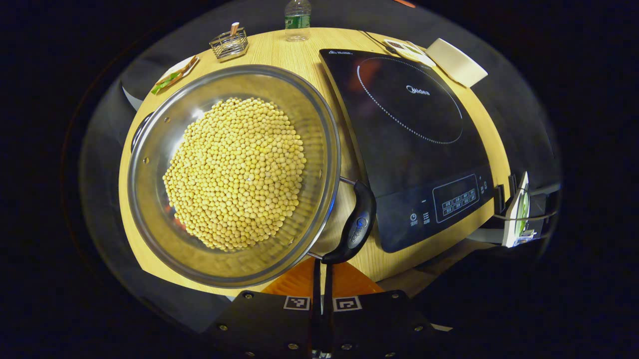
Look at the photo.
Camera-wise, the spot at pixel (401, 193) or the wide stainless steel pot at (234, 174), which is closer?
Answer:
The spot at pixel (401, 193)
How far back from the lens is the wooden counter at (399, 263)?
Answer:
167 millimetres
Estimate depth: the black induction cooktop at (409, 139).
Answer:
138 millimetres
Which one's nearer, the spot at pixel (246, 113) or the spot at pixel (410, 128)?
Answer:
The spot at pixel (410, 128)
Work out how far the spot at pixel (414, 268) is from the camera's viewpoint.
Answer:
166 millimetres
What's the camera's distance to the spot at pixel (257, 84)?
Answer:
142 millimetres
